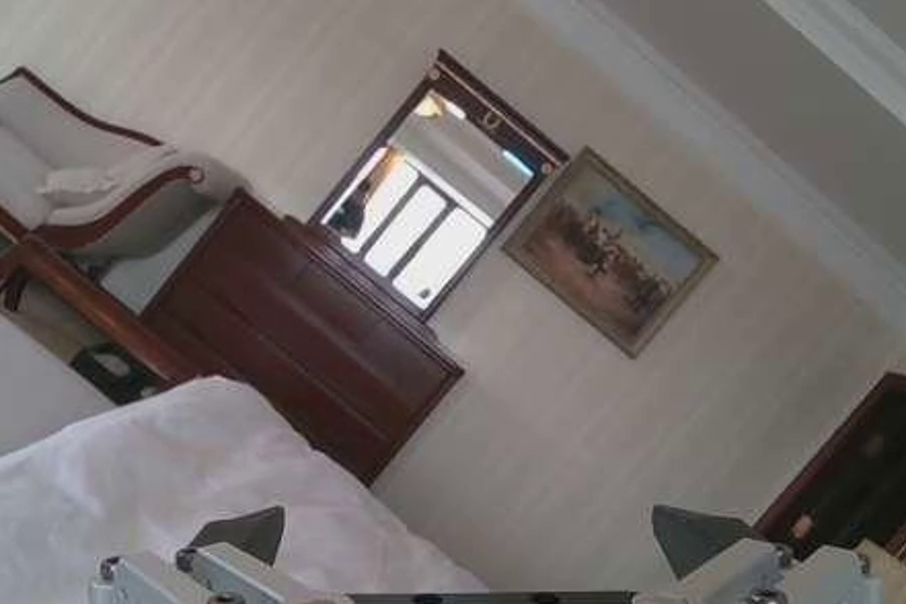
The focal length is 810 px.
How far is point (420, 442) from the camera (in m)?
3.767
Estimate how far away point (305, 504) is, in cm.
139.1
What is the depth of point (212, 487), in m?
1.204
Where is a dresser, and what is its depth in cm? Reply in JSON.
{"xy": [266, 307], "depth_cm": 327.3}
